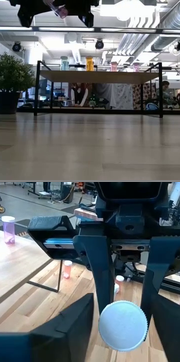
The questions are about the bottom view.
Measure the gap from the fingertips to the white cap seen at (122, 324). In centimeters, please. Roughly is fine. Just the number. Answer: 2
